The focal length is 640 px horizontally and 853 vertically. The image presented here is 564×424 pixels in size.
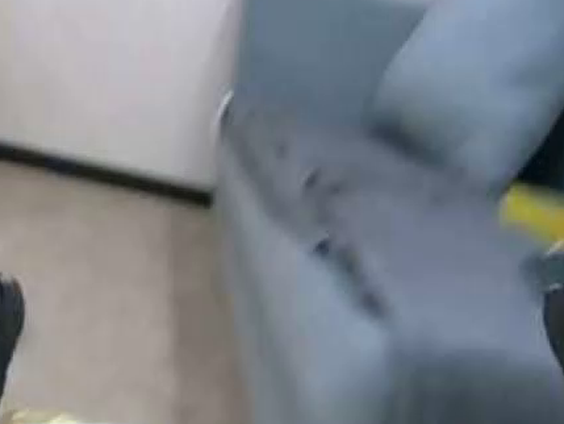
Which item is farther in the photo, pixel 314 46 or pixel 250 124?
pixel 314 46

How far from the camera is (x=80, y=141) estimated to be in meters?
1.919

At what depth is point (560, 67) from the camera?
4.100ft

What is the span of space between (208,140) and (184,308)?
728 millimetres

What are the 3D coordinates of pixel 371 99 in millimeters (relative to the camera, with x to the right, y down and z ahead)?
(246, -231, 1855)

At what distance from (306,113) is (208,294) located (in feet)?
1.937

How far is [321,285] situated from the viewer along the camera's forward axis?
2.093 feet

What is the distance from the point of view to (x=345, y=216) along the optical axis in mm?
758

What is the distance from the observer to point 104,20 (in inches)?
74.01

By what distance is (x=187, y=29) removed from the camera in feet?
6.308

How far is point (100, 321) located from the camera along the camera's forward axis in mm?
1167

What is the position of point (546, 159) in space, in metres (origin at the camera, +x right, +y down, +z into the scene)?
(0.547, -0.077, 1.392)

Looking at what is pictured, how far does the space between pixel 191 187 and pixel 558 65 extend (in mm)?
1101

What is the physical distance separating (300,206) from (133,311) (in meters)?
0.569

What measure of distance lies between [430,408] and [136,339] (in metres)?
0.758

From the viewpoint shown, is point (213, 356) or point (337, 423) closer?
point (337, 423)

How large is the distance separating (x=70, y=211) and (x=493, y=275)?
1237mm

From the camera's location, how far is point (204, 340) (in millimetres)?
1219

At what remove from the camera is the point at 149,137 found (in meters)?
1.954

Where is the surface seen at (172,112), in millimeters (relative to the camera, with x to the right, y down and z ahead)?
(-332, -222, 1954)

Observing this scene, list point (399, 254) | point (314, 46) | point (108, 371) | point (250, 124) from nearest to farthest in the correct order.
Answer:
point (399, 254)
point (108, 371)
point (250, 124)
point (314, 46)

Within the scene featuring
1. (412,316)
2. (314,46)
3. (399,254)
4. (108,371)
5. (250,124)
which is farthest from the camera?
(314,46)
